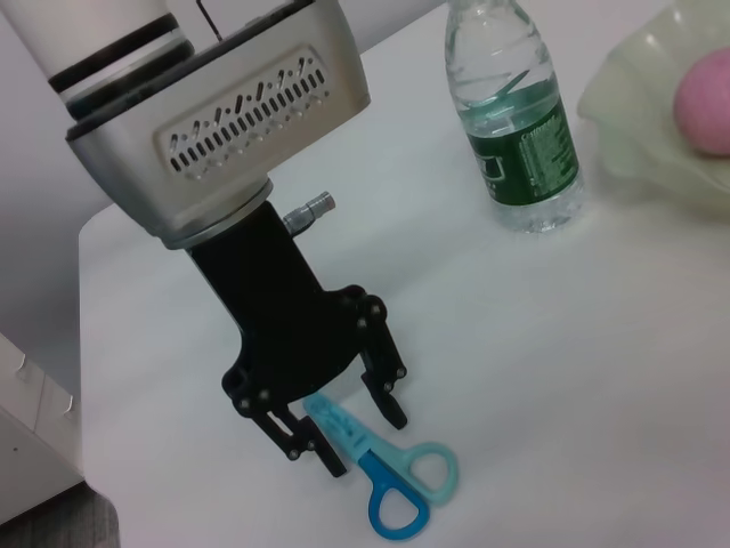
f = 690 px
Is the bottle at (513, 127) nearer the camera than the point at (557, 72), or is it the reverse?
=> The bottle at (513, 127) is in front.
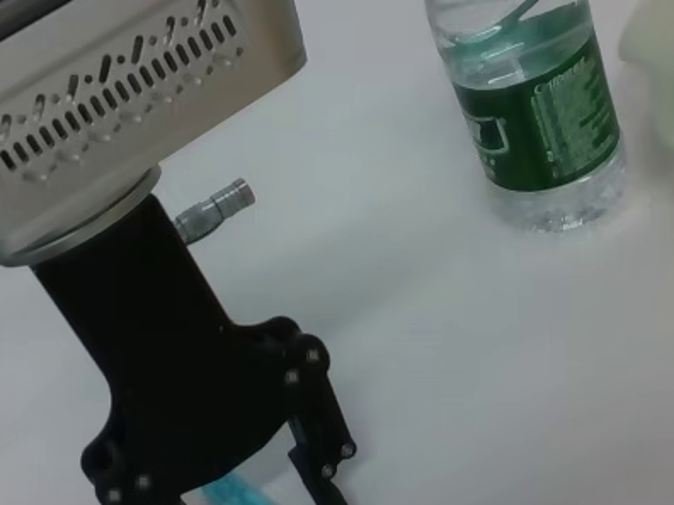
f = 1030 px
Is the point at (394, 476) nearer the camera than the point at (75, 113), or is it the reverse?
=> The point at (75, 113) is in front.
